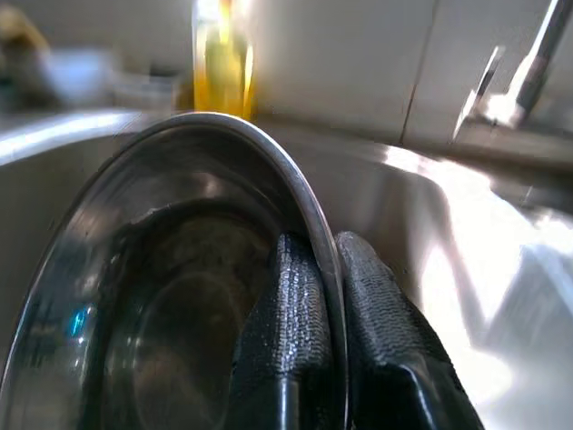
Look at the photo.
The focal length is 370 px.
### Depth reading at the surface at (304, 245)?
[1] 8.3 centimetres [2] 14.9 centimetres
[1] 8.3 centimetres

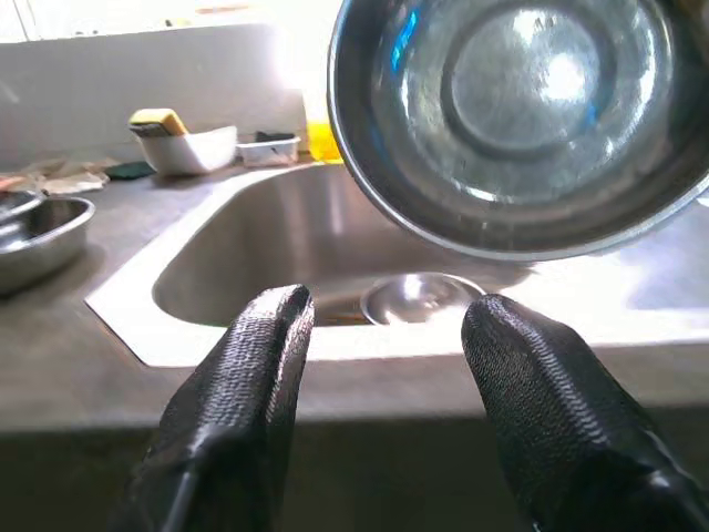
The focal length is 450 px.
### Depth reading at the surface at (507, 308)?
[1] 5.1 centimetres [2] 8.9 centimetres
[2] 8.9 centimetres

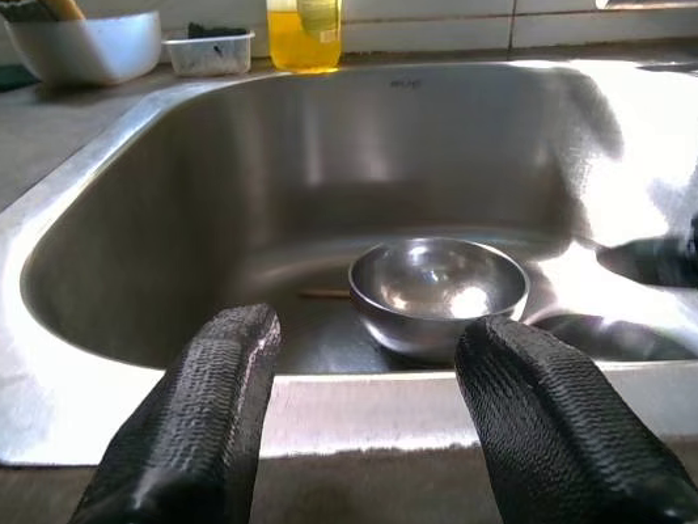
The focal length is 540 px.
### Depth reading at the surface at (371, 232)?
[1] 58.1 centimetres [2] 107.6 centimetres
[1] 58.1 centimetres

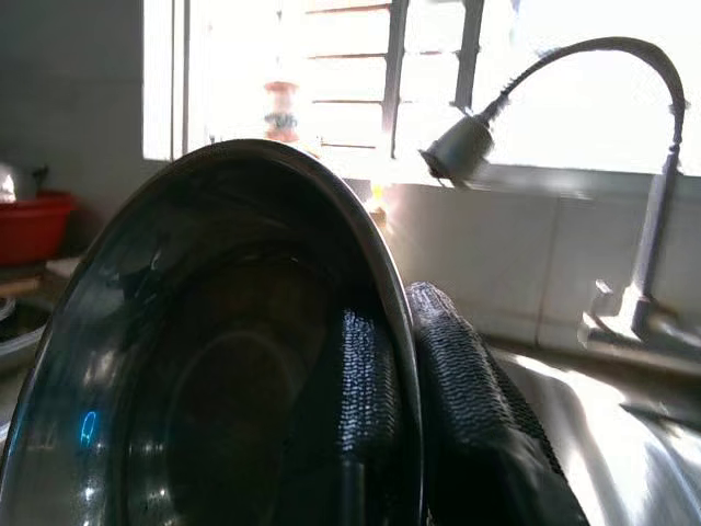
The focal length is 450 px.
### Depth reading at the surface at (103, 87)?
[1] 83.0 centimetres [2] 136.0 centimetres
[1] 83.0 centimetres

